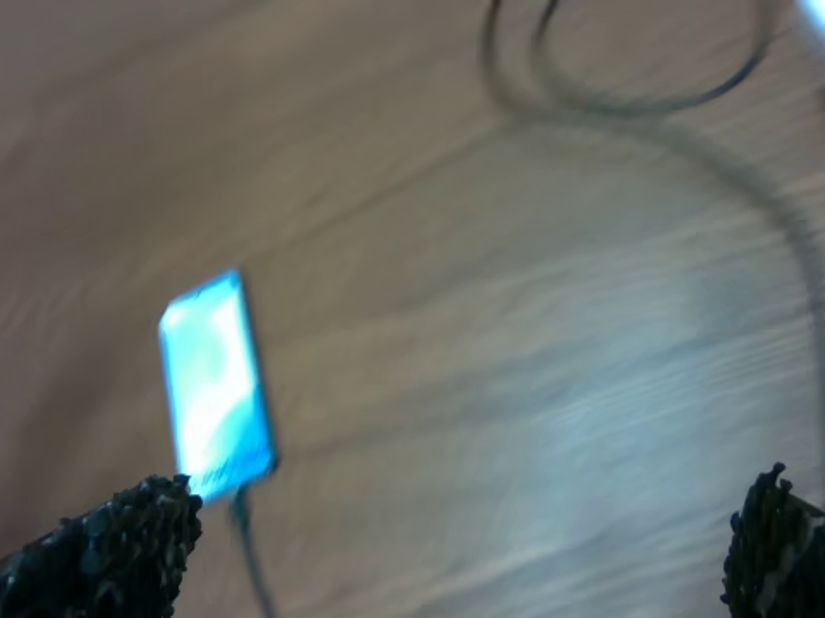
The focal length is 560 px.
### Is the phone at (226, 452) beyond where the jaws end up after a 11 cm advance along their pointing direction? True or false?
True.

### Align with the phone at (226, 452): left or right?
Left.

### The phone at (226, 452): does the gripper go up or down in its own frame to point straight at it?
Down.

